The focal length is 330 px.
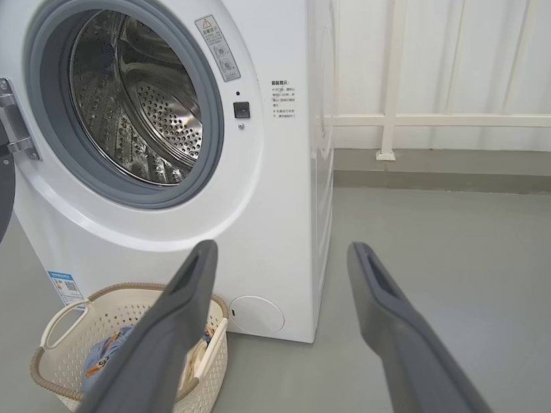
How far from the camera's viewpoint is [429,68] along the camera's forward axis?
3.557ft

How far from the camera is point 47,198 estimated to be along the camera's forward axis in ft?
1.902

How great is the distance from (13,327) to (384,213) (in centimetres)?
100.4

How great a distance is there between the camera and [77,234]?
61.0cm

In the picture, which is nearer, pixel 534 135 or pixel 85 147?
pixel 85 147

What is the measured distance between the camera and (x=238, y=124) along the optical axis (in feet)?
1.462

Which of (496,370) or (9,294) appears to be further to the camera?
(9,294)

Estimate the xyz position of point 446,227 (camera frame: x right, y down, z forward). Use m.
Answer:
(0.483, 0.059, 0.947)

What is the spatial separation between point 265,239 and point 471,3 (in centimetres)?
101.1

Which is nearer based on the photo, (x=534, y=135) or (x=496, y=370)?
(x=496, y=370)

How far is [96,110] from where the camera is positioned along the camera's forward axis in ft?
1.923

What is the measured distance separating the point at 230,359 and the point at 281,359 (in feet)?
0.307

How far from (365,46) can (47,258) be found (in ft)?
3.522

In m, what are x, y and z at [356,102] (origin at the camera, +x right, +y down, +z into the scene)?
(0.285, -0.370, 1.173)

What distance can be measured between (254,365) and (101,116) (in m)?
0.530

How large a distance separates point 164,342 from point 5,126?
0.607m

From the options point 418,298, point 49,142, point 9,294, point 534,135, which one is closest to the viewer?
point 49,142

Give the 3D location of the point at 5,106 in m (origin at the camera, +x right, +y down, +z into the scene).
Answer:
(-0.419, -0.155, 0.493)

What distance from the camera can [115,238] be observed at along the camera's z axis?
1.960ft

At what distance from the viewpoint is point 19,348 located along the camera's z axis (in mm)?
671

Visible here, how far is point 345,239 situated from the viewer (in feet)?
3.042

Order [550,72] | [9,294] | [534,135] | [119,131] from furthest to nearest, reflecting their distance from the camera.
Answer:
[534,135], [550,72], [9,294], [119,131]

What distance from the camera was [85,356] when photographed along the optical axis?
0.582 metres
